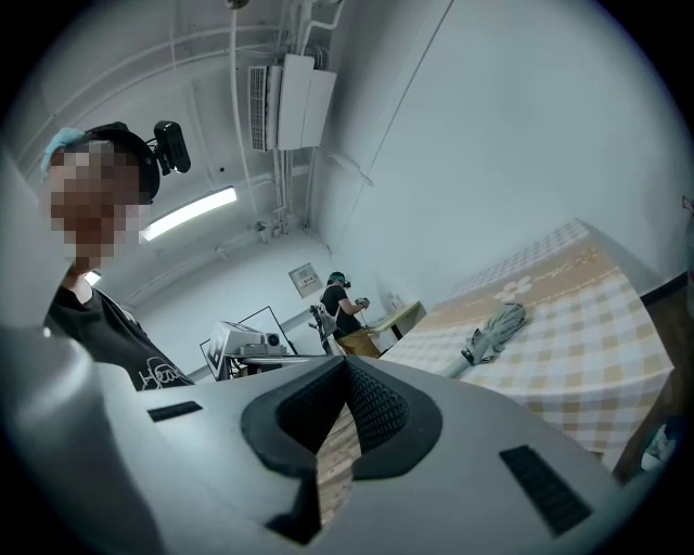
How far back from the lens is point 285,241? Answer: About 314.0 cm.
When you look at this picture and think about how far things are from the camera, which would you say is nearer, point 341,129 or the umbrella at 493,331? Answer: The umbrella at 493,331.
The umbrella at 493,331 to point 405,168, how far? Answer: About 138.4 cm.
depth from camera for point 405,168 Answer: About 121.6 cm.
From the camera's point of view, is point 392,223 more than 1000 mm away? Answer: Yep.
